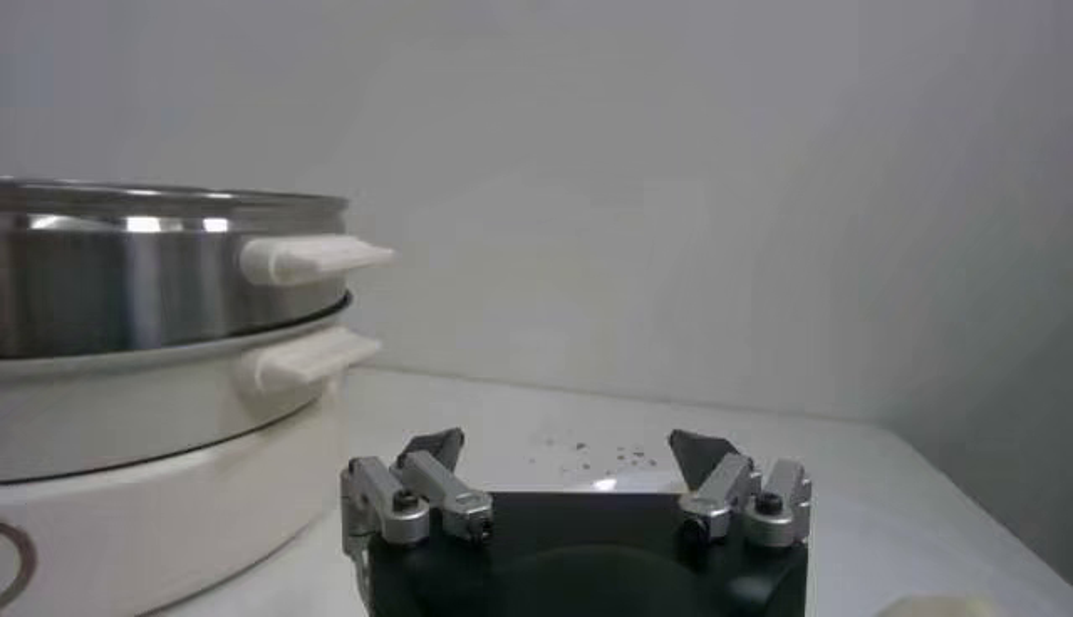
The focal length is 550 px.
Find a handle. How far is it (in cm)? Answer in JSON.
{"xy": [289, 260], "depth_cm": 28.1}
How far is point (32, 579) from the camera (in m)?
0.25
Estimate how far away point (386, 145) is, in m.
0.67
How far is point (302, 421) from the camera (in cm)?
35.2
